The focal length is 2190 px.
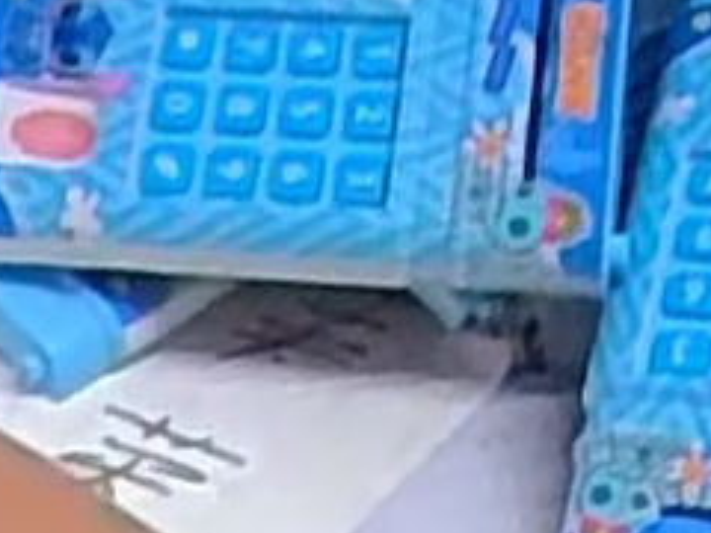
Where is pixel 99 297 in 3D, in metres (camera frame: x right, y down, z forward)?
(-0.057, 0.007, 0.486)

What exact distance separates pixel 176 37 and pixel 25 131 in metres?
0.039

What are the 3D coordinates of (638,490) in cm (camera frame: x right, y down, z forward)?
(5.7, 4.5, 43.9)

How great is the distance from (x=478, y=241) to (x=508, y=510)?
58 millimetres

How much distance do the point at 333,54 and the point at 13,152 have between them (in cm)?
7.4

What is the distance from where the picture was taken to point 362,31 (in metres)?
0.479

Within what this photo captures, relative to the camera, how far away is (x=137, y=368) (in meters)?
0.500

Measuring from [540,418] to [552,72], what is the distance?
0.079 metres

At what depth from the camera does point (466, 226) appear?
1.496 ft

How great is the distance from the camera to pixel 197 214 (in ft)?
1.532

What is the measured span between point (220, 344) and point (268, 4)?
8.1 centimetres

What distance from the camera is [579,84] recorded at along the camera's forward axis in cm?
46.7

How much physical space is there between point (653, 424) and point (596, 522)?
2.4cm

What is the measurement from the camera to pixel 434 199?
461mm

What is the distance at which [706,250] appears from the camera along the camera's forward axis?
0.464m

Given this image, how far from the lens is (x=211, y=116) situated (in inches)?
18.85

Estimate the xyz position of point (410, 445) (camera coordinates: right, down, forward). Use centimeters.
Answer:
(1.2, 4.0, 48.4)

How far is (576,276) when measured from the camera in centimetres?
45.9
